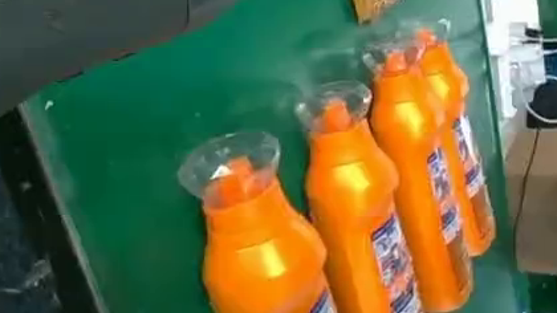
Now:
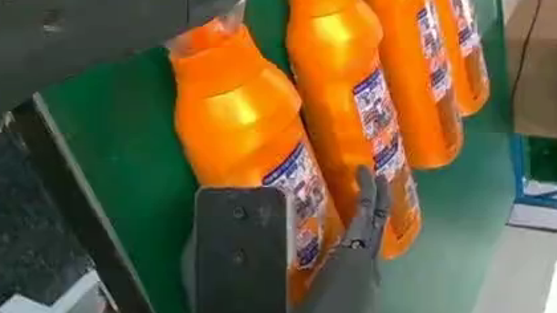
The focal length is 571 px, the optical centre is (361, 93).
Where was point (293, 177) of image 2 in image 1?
out of view
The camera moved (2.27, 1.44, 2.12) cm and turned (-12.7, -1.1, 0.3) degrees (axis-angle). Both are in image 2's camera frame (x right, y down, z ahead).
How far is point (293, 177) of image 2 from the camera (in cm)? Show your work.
Match in image 1: out of view, so can't triangulate
Depth by eye ≈ 36.1 cm
